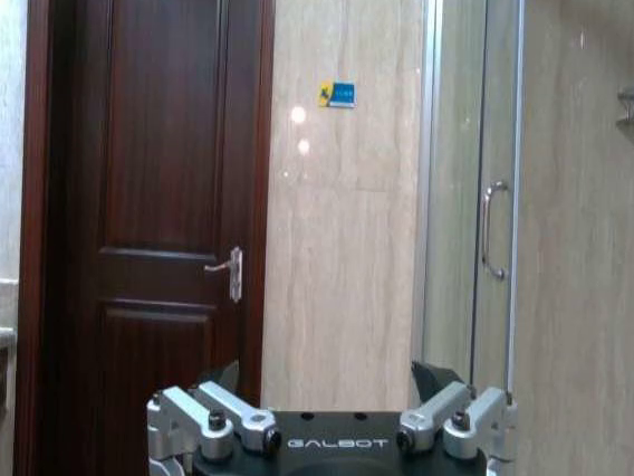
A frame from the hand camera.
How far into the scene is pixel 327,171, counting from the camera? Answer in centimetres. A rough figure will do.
Close to 122 cm.
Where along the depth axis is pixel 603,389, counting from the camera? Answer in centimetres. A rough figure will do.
Depth: 124 cm.
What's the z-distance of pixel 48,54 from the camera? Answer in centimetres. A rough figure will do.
The depth is 118 cm.
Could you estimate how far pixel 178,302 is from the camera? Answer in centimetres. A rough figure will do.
Somewhere near 128 cm.
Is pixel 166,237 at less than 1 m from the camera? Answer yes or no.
No.
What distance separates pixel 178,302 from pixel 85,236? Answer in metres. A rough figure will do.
Approximately 0.38 m.
